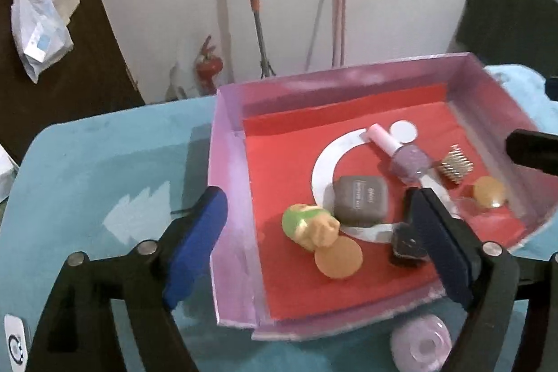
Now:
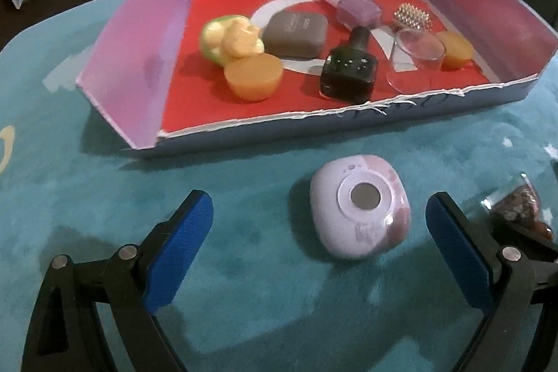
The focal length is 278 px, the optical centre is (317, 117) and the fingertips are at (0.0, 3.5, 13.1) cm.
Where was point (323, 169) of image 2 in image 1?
[397, 330]
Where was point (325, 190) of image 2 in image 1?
[402, 348]
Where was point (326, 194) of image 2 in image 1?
[403, 352]
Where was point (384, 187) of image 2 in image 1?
[438, 340]
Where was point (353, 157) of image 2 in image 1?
[417, 318]
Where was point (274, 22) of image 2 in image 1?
[342, 193]
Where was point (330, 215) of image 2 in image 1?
[406, 361]
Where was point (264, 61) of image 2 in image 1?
[345, 247]
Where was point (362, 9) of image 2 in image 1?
[413, 163]
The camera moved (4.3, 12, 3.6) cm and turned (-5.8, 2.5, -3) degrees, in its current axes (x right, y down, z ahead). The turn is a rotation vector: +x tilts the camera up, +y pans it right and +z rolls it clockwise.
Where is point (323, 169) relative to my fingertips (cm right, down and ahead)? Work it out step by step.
In image 1: (397, 330)
Lens distortion: too large to triangulate
Depth ≈ 13.1 cm
Right of the camera = (x - centre x) · depth / focal length = (323 - 317) · 13.1 / 278 = 0.3 cm
Down from the camera = (y - centre y) · depth / focal length = (169 - 117) · 13.1 / 278 = 2.5 cm
Offset = (right, down, depth) - fingertips = (0.3, 2.5, 13.1) - (0.0, 3.5, 13.1) = (0.3, -1.0, 0.0) cm
Between the fingers? yes
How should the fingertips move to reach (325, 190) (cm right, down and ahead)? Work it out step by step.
In image 1: (402, 348)
Lens distortion: too large to triangulate
Depth ≈ 12.2 cm
Right of the camera = (x - centre x) · depth / focal length = (325 - 317) · 12.2 / 278 = 0.4 cm
Down from the camera = (y - centre y) · depth / focal length = (190 - 117) · 12.2 / 278 = 3.2 cm
Offset = (right, down, depth) - fingertips = (0.4, 3.2, 12.2) - (0.0, 3.5, 13.1) = (0.4, -0.3, -0.9) cm
Between the fingers? yes
